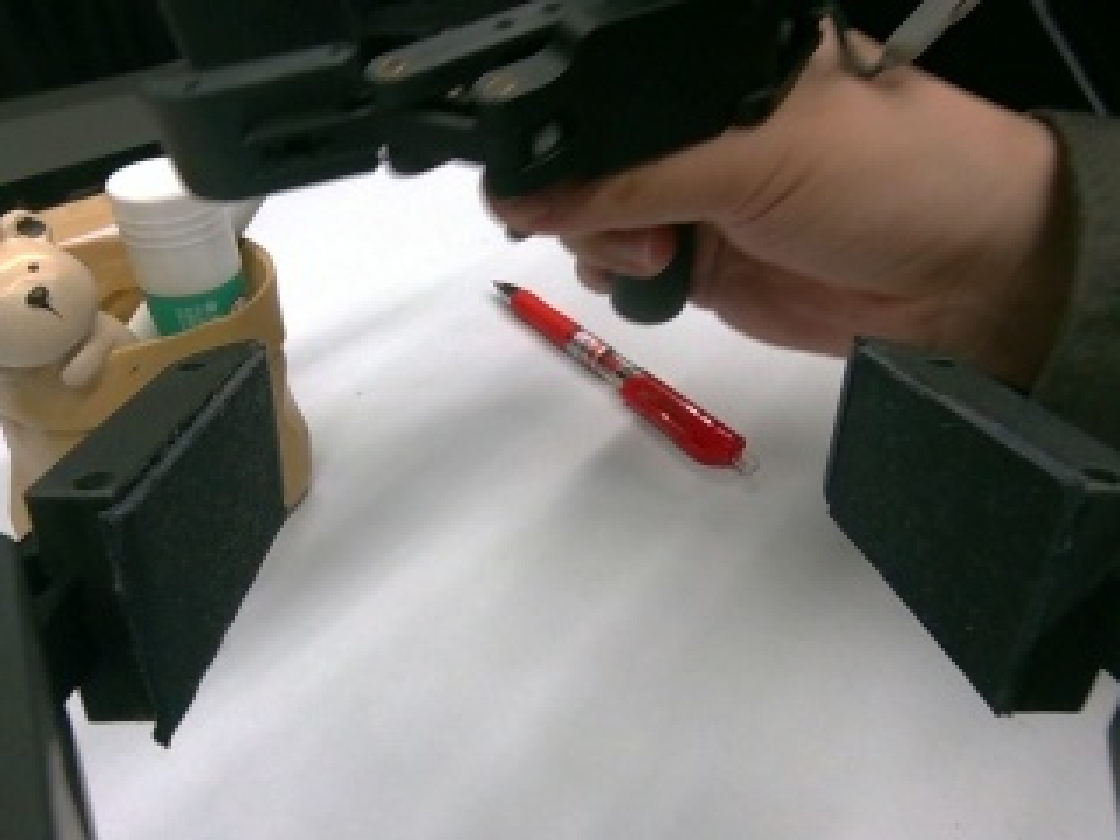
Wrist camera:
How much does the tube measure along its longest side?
roughly 4.0 cm
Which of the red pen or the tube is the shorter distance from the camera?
the tube
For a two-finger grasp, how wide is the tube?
roughly 2.5 cm
